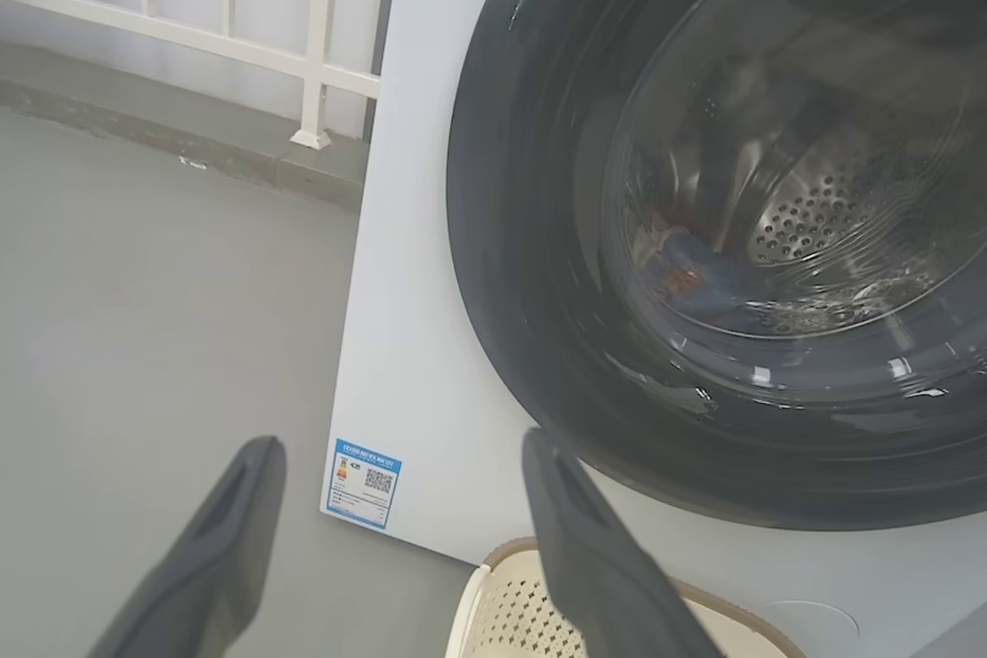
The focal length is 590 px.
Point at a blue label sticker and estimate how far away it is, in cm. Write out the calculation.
Position in the image: (364, 473)
Opposite edges: (331, 475), (393, 493)
Span in the image = √((393 − 331)² + (493 − 475)²) = 65 px
Actual span ≈ 6.2 cm
Depth = focal length × actual span ÷ span in the image = 590 × 6.2 ÷ 65 = 56.3 cm
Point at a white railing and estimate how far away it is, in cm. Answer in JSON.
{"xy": [309, 66], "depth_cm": 108.0}
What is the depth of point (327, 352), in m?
0.824
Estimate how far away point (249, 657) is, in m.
0.481
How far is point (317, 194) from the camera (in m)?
1.168
